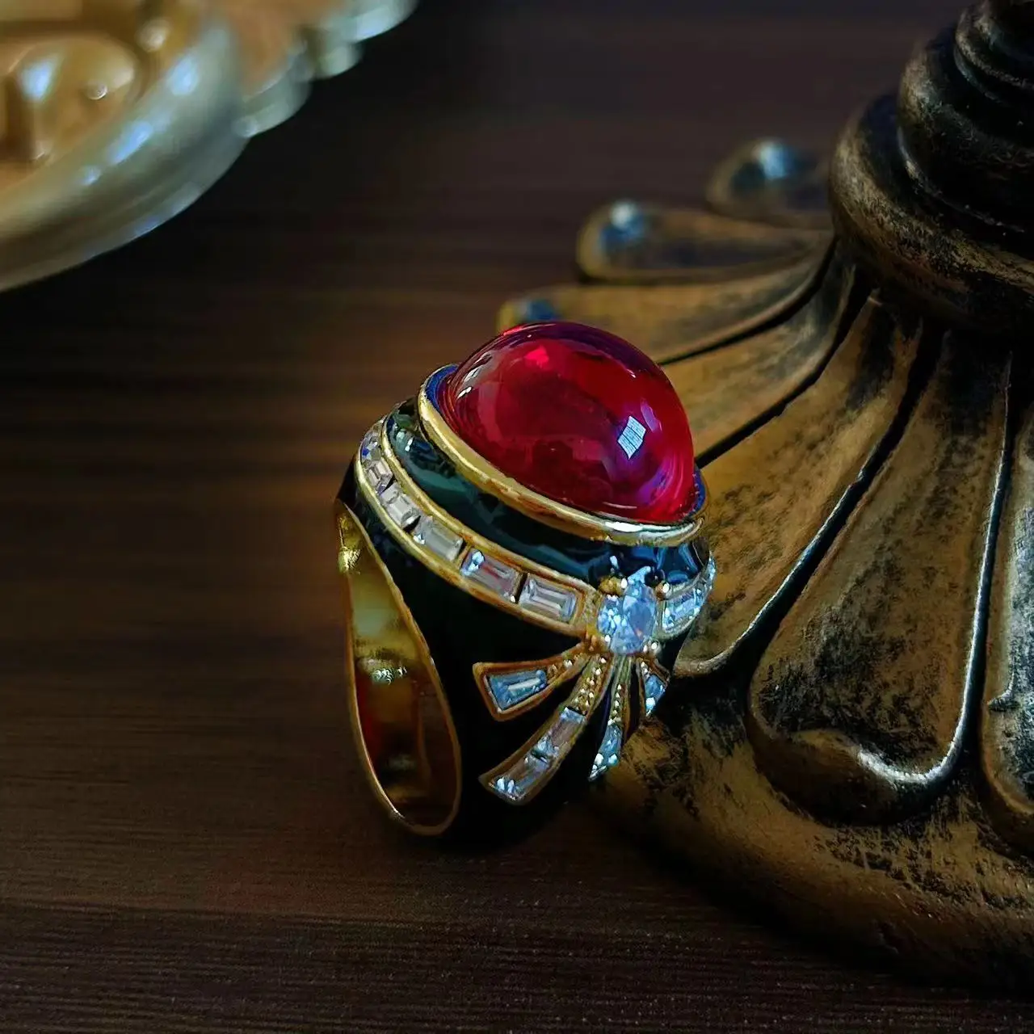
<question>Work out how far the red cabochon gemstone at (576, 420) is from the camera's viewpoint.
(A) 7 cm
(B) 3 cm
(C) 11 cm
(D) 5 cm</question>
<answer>(C) 11 cm</answer>
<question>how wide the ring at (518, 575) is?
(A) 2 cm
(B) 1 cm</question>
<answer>(A) 2 cm</answer>
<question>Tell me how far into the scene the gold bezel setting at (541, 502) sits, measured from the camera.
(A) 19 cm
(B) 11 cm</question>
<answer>(B) 11 cm</answer>
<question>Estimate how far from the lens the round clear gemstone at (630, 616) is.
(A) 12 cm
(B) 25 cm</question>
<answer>(A) 12 cm</answer>
